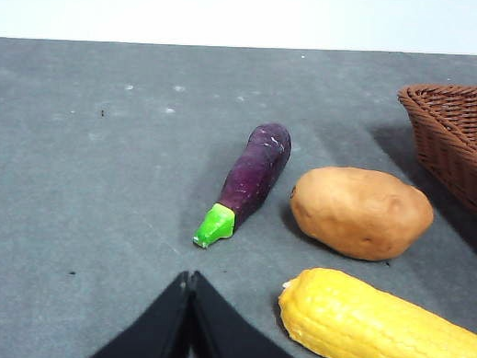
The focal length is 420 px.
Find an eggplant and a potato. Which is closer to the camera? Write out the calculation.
Eggplant: at (250, 179), depth ≈ 32.0 cm
Potato: at (362, 213), depth ≈ 27.1 cm
Comparison: 27.1 < 32.0
Answer: potato
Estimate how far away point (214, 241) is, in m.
0.309
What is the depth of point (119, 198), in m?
0.346
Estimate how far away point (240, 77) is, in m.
0.602
